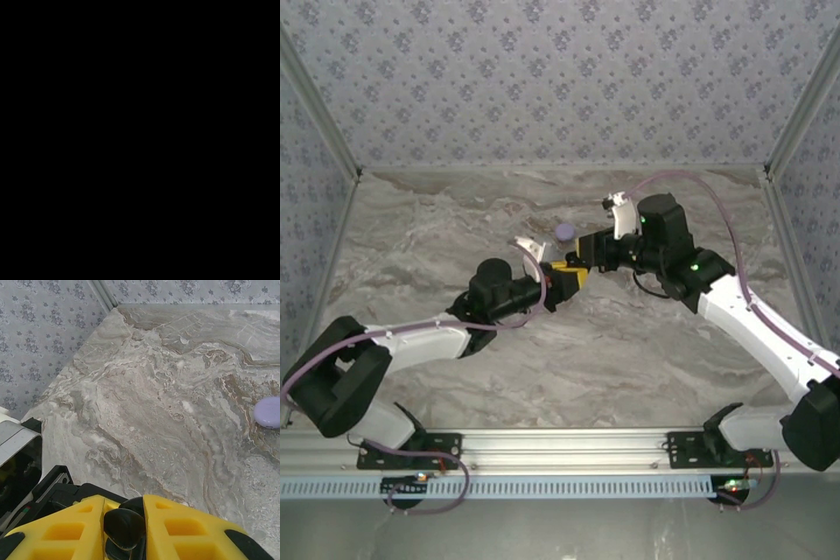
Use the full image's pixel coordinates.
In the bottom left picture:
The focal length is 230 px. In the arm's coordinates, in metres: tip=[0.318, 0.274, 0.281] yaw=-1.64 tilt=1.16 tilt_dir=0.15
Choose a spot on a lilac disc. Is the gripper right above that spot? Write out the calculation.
Lilac disc: at (273, 412)
Where the gripper would land: (123, 506)
Offset right in the image ≈ 0.124 m
Offset up in the image ≈ 0.175 m
Image right, in the arm's axes = (cos(yaw), sin(yaw)) = (cos(-1.64), sin(-1.64)) = (-0.069, -0.998)
Image up, in the arm's axes = (-sin(yaw), cos(yaw)) = (0.998, -0.069)
Move = offset right * image right + offset up * image up = 0.124 * (-0.069, -0.998) + 0.175 * (0.998, -0.069) = (0.166, -0.136) m
New position = tip + move = (0.318, 0.274) + (0.166, -0.136) = (0.484, 0.138) m
Length of the move = sqrt(0.166^2 + (-0.136)^2) = 0.215 m
Lined up (within 0.02 m)? 0.215 >= 0.02, so no
